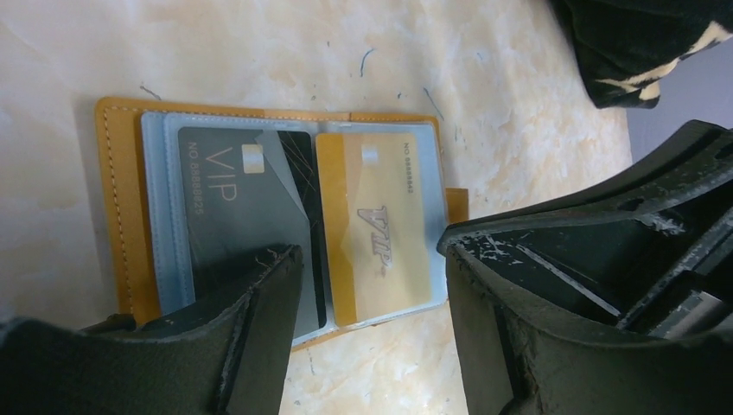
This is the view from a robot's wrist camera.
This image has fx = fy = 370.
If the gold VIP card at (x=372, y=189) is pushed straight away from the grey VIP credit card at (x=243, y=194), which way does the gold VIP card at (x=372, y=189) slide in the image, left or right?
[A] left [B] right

B

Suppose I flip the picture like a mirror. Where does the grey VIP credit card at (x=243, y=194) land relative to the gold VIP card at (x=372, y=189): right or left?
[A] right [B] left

A

